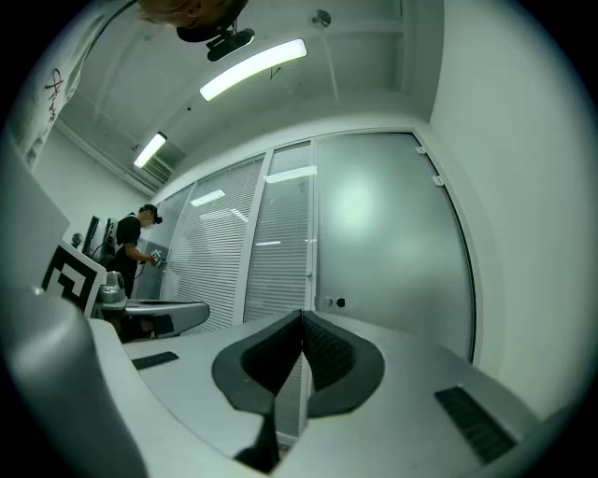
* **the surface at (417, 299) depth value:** 52 cm.
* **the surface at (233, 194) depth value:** 118 cm.
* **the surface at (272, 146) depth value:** 126 cm.
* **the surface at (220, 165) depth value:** 148 cm.
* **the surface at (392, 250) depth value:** 63 cm.
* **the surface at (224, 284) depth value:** 86 cm.
